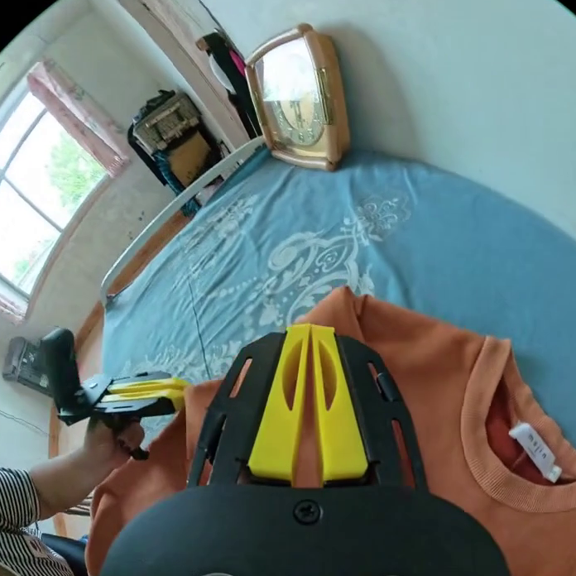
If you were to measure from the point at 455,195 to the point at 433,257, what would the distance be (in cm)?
13.3

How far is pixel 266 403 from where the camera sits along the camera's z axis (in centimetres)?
7.2

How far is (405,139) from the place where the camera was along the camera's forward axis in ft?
1.146

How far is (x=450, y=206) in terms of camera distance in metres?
0.276

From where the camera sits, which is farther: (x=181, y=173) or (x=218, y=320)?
(x=181, y=173)

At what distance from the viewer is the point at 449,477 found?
114mm

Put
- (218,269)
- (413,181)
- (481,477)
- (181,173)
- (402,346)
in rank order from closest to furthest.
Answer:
1. (481,477)
2. (402,346)
3. (413,181)
4. (218,269)
5. (181,173)

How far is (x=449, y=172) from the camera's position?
314mm

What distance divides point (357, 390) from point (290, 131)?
0.651 metres

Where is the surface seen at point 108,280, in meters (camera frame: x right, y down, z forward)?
(-0.622, -0.053, 0.681)

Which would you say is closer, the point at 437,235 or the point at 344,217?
the point at 437,235

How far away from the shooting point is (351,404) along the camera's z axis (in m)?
0.070

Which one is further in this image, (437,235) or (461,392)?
(437,235)

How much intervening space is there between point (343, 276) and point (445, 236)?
0.474 feet

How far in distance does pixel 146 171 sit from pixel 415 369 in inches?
106.90

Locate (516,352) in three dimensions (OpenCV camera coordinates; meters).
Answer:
(0.211, 0.048, 0.143)

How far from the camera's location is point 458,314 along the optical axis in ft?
0.639

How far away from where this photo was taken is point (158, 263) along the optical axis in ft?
2.181

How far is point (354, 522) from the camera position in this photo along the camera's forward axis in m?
0.032

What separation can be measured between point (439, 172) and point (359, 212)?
16.4 centimetres

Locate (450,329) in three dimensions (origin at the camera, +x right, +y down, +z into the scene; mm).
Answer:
(146, 32, 175)

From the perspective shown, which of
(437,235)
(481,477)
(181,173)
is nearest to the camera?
(481,477)

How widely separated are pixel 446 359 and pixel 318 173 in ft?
1.522
